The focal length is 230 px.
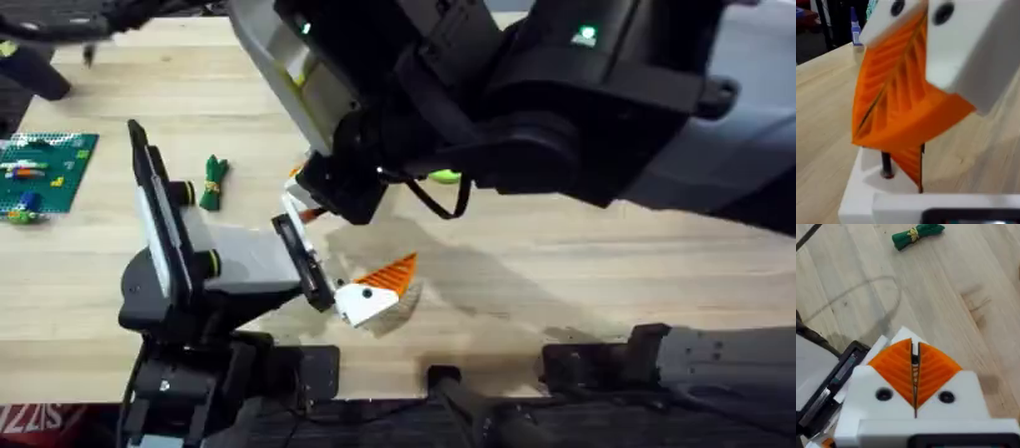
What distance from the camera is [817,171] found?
1.192 feet

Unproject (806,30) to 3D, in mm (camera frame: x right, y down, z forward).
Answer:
(-1467, -1187, 3438)

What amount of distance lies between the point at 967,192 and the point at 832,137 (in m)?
0.256

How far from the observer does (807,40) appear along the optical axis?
3179 mm

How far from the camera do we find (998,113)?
473mm

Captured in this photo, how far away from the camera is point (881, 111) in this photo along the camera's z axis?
112mm

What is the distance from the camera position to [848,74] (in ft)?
2.026

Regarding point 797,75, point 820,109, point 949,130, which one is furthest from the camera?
point 797,75

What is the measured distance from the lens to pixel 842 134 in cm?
43.0

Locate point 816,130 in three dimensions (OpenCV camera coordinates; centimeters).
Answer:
(-17.2, 3.5, 44.2)

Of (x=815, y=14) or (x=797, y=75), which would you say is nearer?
(x=797, y=75)

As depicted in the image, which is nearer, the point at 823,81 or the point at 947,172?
the point at 947,172

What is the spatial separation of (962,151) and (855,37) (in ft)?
1.812

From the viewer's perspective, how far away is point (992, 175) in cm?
34.8

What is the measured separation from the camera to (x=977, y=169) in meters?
0.358

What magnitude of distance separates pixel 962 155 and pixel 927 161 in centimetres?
6.4

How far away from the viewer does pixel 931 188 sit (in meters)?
0.332

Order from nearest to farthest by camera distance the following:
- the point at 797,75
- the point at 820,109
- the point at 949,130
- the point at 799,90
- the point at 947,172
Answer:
1. the point at 947,172
2. the point at 949,130
3. the point at 820,109
4. the point at 799,90
5. the point at 797,75

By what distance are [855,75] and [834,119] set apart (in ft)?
0.602

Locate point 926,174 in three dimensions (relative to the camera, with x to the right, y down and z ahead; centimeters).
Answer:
(2.9, 9.8, 35.2)

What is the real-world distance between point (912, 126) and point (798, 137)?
1.278ft

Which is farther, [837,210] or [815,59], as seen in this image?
[815,59]

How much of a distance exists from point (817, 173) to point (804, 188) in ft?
0.088
